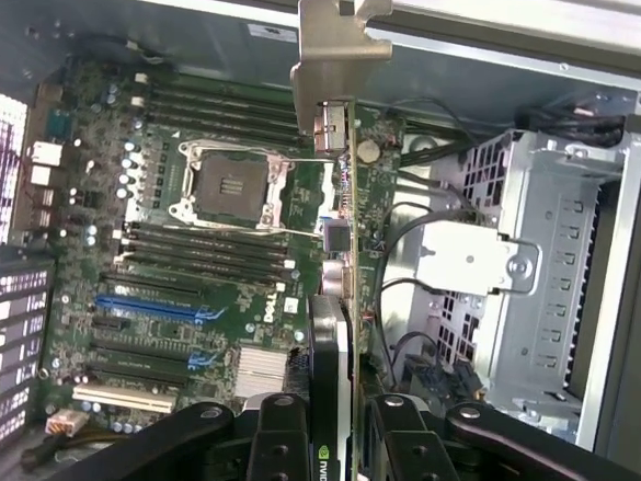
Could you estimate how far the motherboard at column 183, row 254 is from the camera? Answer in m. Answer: 0.378 m
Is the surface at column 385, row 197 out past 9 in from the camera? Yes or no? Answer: yes
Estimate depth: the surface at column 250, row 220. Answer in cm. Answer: 37.9 cm
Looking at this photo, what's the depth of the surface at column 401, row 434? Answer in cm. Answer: 8.9 cm
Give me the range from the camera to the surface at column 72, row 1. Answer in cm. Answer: 25.2 cm
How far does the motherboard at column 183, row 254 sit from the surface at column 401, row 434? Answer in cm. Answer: 32.1 cm
